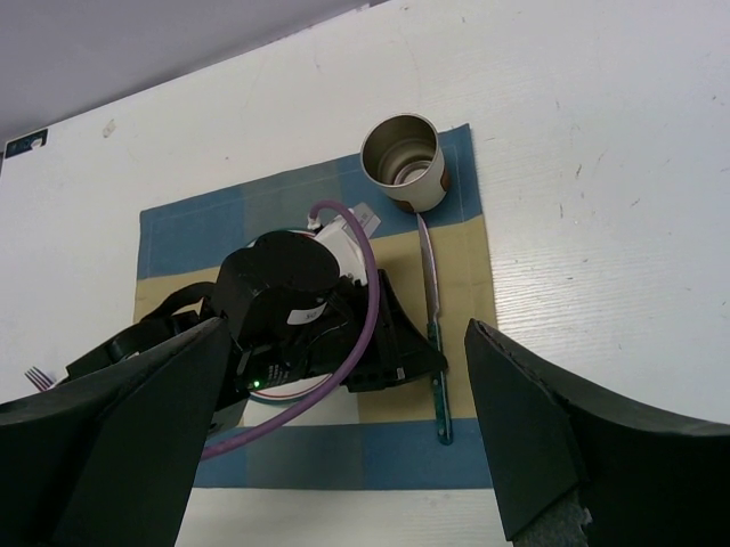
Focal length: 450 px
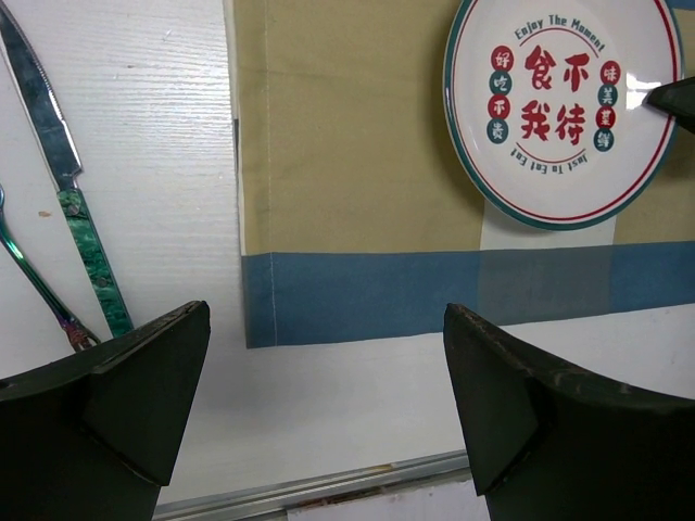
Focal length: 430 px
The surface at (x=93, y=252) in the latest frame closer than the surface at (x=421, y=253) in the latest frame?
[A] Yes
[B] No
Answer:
[A] Yes
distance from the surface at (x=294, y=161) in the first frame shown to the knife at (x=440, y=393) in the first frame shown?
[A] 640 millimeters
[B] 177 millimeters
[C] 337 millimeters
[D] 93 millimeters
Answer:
[C] 337 millimeters
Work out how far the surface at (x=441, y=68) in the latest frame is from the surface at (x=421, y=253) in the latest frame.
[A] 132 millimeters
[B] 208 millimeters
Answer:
[A] 132 millimeters
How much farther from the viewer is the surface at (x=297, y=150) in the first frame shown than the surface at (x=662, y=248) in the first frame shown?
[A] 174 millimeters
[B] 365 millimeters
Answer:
[A] 174 millimeters
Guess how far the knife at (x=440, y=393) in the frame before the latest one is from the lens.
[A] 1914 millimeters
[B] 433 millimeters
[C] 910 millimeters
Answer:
[B] 433 millimeters
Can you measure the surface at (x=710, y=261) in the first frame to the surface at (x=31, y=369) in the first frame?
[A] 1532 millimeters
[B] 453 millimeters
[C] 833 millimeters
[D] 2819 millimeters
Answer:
[C] 833 millimeters
